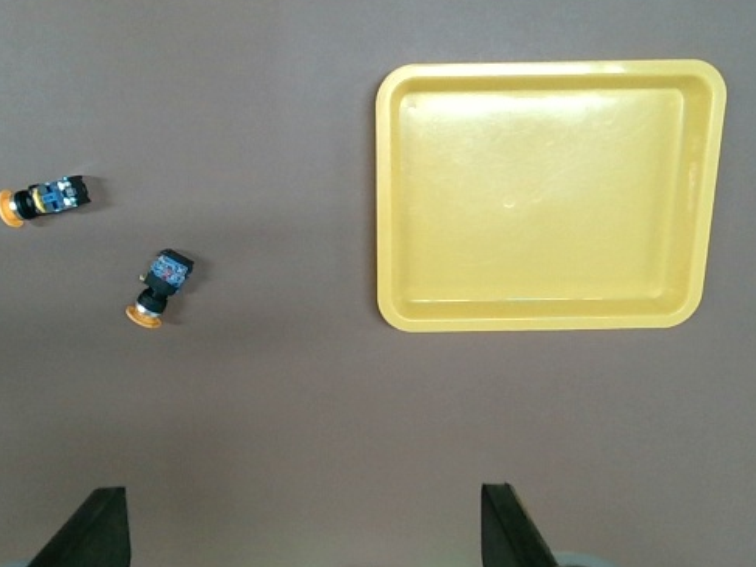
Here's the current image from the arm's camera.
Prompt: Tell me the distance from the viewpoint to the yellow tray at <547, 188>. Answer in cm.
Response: 61.9 cm

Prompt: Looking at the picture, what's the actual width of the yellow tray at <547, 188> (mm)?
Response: 337 mm

